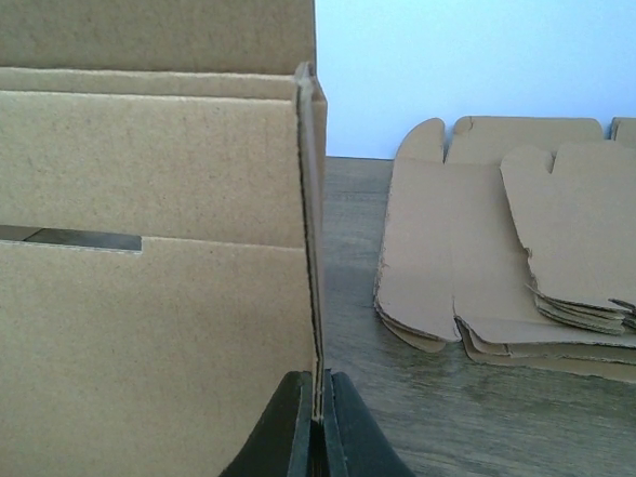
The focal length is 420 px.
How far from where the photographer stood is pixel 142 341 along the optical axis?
105mm

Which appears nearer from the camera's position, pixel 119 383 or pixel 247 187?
pixel 247 187

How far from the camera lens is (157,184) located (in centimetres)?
8.7

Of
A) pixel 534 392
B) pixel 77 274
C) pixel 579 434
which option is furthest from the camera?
pixel 534 392

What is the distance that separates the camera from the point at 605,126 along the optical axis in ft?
1.65

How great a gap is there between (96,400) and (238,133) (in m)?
0.09

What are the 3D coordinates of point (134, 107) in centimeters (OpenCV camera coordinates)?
(-3.6, -2.5, 8.1)

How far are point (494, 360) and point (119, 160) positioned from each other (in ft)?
0.89

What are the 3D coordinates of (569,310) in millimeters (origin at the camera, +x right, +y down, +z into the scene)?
(175, 50, 294)

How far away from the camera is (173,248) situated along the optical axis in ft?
0.31

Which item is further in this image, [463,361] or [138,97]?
[463,361]

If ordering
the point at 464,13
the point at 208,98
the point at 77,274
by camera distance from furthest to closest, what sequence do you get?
the point at 464,13, the point at 77,274, the point at 208,98

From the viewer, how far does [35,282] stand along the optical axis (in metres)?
0.10

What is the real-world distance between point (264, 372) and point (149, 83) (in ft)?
0.23

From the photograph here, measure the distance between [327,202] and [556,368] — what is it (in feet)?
0.89

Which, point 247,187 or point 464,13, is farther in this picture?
point 464,13

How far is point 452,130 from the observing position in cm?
54.0

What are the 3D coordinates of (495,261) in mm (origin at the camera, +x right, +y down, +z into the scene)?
(152, 20, 364)

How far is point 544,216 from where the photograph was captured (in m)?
0.38

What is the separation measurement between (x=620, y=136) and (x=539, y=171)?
133 millimetres

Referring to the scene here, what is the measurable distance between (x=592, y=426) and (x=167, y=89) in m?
0.30

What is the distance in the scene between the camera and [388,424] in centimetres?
26.0

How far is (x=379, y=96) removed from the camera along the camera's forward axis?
534mm
